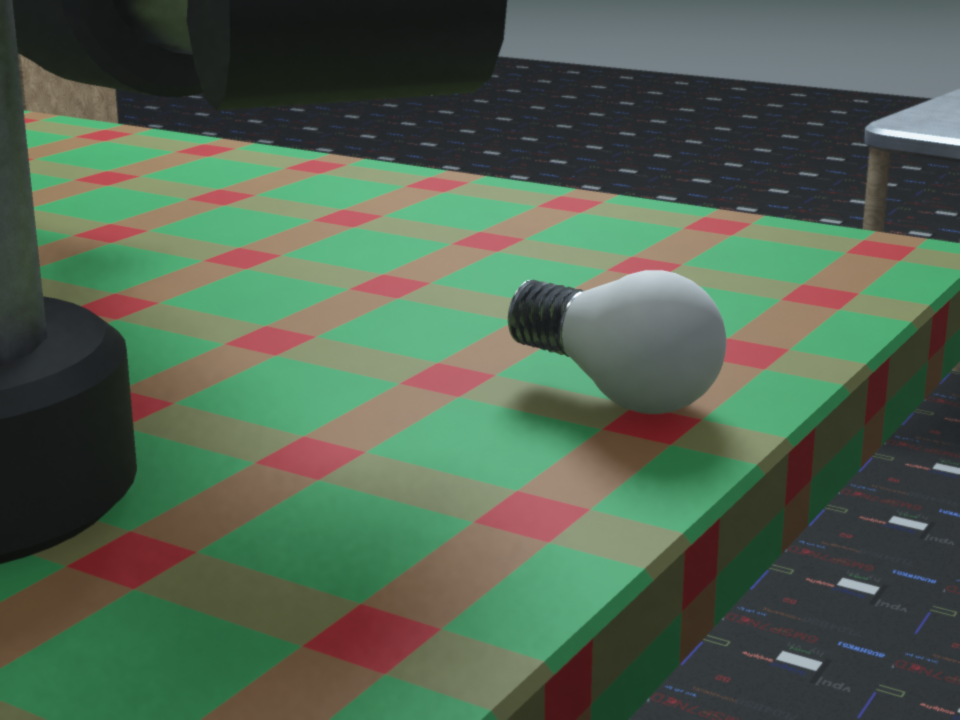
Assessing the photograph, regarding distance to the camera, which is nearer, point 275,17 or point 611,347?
point 275,17

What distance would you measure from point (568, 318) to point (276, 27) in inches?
3.83

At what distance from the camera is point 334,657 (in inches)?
10.46

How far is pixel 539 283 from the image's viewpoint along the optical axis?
0.38 meters

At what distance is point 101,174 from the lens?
0.60 metres

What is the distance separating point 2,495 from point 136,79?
0.15 meters

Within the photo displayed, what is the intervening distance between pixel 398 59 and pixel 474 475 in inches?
3.68

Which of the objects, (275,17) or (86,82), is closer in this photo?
(275,17)

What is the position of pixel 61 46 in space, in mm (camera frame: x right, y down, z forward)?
(-110, -82, 406)

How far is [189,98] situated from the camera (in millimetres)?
4737

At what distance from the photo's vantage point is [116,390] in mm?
310

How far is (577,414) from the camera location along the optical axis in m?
0.37

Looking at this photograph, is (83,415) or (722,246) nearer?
(83,415)

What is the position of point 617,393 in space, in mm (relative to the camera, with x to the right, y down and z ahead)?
(32, 8, 358)

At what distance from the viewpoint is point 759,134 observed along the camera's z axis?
423.4cm

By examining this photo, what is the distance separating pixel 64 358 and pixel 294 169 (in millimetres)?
311

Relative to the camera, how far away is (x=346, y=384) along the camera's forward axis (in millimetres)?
387
